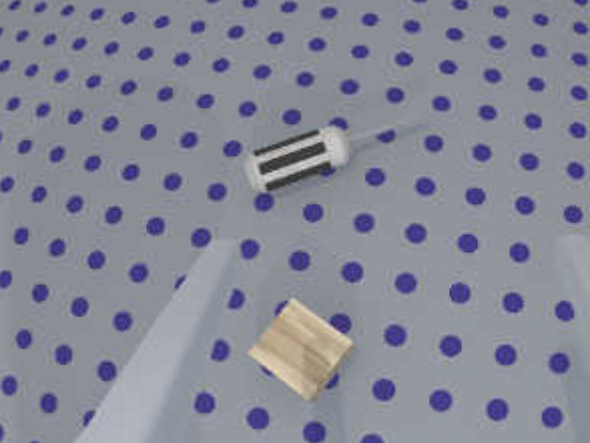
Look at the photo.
* **the screwdriver near 308,155 camera depth (mm):** 231
* **Distance (the screwdriver near 308,155, the block near 302,349) (mm):** 75
* **3D distance between the point at 466,187 and the point at 464,105 (mm):** 41
* **the point at 237,415 camera depth (mm):** 212
